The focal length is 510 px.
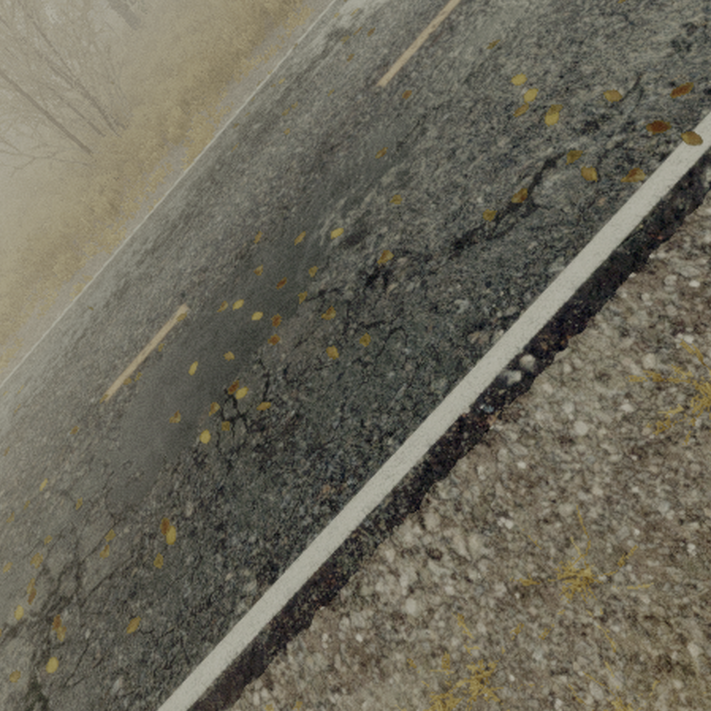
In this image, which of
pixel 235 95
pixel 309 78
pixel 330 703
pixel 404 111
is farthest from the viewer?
pixel 235 95

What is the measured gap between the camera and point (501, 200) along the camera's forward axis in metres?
4.08

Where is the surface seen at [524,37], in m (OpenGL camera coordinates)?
(1.59, 3.02, -4.86)

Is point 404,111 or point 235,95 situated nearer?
point 404,111

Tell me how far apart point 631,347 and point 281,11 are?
10166 mm

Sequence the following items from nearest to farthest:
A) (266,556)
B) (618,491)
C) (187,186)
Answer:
1. (618,491)
2. (266,556)
3. (187,186)

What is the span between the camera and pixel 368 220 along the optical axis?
4.85 m

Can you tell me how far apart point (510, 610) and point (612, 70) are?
4.04 m

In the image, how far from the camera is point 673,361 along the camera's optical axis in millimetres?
3011

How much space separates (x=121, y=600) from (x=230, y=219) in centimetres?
448

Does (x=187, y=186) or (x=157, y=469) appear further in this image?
(x=187, y=186)

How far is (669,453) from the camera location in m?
2.81

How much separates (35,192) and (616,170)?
17741 millimetres

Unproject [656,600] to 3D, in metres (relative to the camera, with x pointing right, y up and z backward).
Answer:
(1.45, -1.19, -2.54)

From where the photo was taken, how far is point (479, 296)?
149 inches

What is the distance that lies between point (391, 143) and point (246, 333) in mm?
2469

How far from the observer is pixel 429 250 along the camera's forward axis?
13.9 ft

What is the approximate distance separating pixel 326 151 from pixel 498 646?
16.9 feet

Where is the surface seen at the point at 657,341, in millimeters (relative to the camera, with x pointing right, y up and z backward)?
(1790, 87, -3110)

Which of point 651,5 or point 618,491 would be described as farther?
point 651,5

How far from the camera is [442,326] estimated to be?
382 cm

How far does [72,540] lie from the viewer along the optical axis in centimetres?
503

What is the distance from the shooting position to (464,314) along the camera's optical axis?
377 cm
